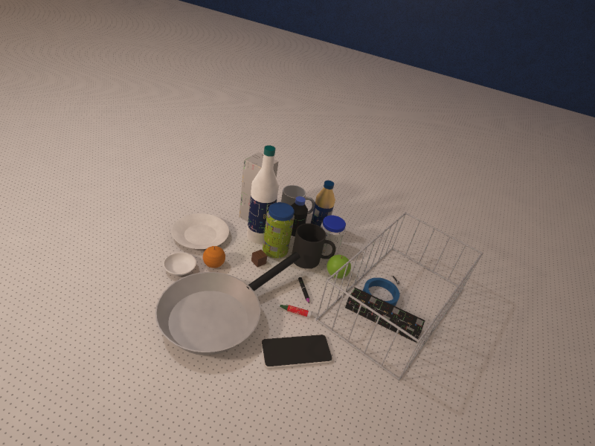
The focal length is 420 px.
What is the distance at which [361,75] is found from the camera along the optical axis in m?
2.712

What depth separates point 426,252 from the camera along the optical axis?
1.343 metres

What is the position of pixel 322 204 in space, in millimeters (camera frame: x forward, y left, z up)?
(1256, -75, 55)

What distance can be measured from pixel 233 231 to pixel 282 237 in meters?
0.195

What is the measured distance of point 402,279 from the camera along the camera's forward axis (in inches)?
48.26

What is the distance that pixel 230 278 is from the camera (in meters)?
1.069

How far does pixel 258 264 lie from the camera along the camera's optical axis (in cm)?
116.8

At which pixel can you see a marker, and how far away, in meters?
(296, 310), 1.053 meters

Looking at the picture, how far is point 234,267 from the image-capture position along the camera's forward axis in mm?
1161

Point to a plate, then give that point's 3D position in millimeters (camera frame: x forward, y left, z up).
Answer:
(200,231), at (1252, 290, -26)

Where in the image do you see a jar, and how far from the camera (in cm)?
(278, 230), 114.3 cm

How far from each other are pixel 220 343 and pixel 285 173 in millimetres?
803

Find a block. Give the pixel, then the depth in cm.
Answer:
(259, 258), 115.9 cm

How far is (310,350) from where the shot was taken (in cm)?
97.2

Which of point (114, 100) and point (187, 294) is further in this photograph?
point (114, 100)

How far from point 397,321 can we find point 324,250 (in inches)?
12.45

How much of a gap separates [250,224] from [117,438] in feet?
2.079

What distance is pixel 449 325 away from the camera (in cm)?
111.0

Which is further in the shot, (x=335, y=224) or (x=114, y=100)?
(x=114, y=100)

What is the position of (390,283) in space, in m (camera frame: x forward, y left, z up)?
(1.168, -0.260, -0.169)
